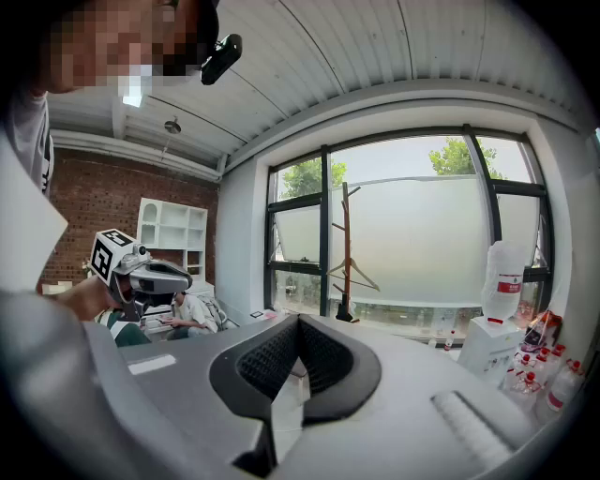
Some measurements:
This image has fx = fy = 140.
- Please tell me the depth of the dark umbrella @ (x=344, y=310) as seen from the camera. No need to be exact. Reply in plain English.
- Along the camera's viewing axis, the dark umbrella @ (x=344, y=310) is 0.8 meters out.
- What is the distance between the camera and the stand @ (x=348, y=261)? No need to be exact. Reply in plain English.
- In camera coordinates, the stand @ (x=348, y=261) has a depth of 0.8 meters.
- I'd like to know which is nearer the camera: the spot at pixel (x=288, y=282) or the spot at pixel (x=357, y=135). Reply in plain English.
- The nearer to the camera, of the spot at pixel (x=288, y=282) and the spot at pixel (x=357, y=135), is the spot at pixel (x=357, y=135).
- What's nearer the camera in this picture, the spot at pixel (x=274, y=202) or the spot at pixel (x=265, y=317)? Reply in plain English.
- From the camera's viewpoint, the closer of the spot at pixel (x=274, y=202) and the spot at pixel (x=265, y=317) is the spot at pixel (x=265, y=317).
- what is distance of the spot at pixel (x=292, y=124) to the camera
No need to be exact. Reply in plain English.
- The spot at pixel (x=292, y=124) lies at roughly 1.4 meters from the camera.
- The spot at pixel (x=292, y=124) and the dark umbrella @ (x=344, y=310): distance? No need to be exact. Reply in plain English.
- Between the spot at pixel (x=292, y=124) and the dark umbrella @ (x=344, y=310), the distance is 1.9 meters.
